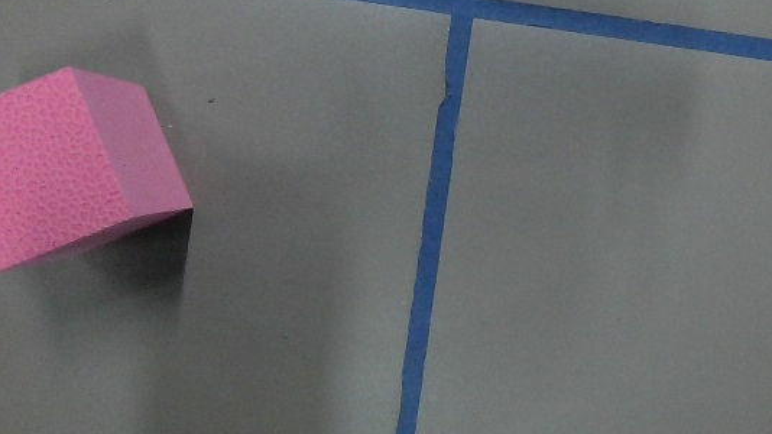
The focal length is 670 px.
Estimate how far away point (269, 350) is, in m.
0.314
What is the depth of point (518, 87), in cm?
31.2
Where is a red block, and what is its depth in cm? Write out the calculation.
Pixel: (73, 162)
Opposite edges: (45, 75), (96, 239)
Span in the image = √((96 - 45)² + (239 - 75)²) = 172 px
Physical span ≈ 6.3 cm
Distance from the camera = focal length × physical span / span in the image = 670 × 6.3 / 172 = 24.5 cm
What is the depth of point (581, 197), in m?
0.315
